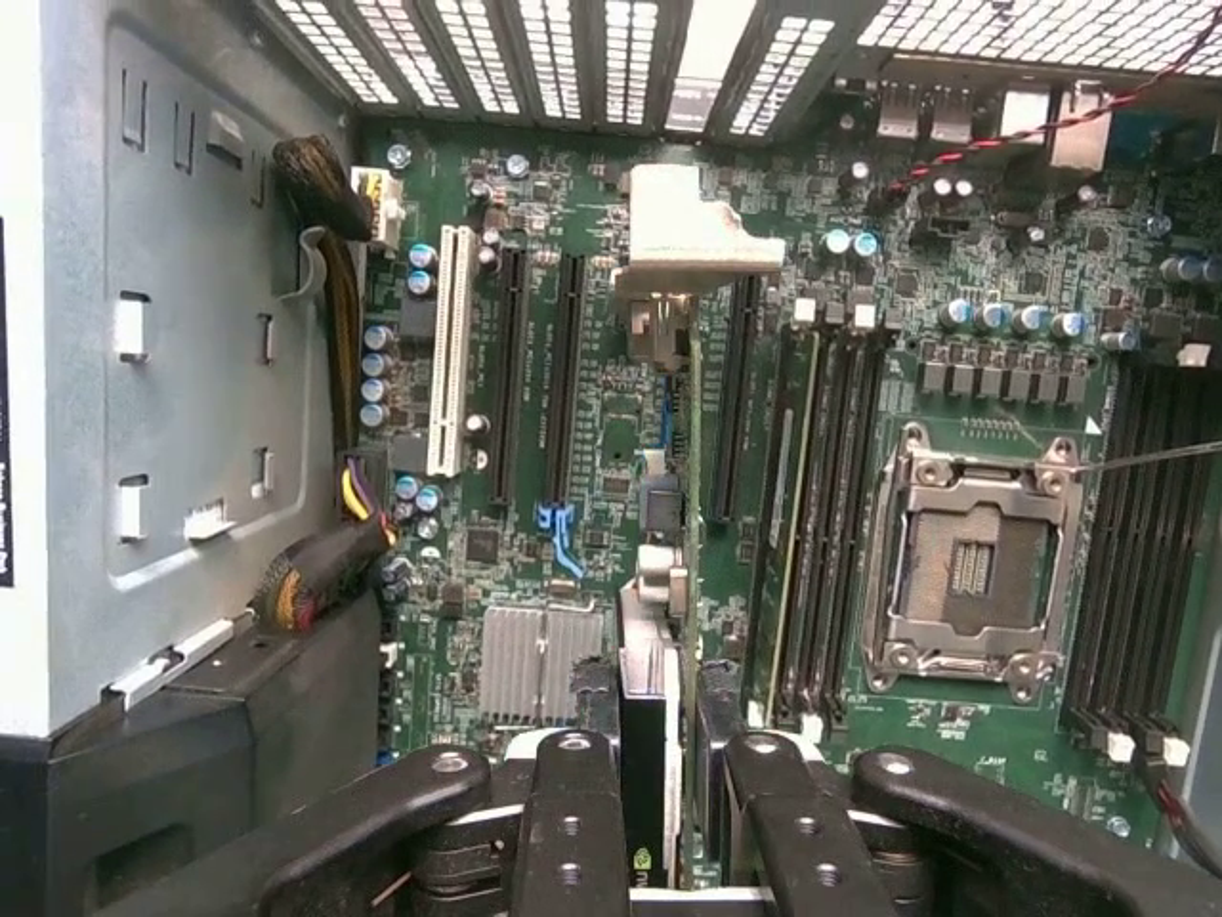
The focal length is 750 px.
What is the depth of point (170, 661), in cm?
17.4
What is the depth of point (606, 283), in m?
0.27
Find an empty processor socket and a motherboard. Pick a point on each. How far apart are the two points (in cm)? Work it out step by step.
Empty processor socket: pixel (974, 575), depth ~ 27.9 cm
Motherboard: pixel (575, 575), depth ~ 28.1 cm
Gap in the image plane ~ 14.9 cm
Depth gap = 28.1 - 27.9 = 0.2 cm
Distance = sqrt(gap in the image plane**2 + depth gap**2) = sqrt(14.9**2 + 0.2**2) = 14.9 cm
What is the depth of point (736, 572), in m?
0.28
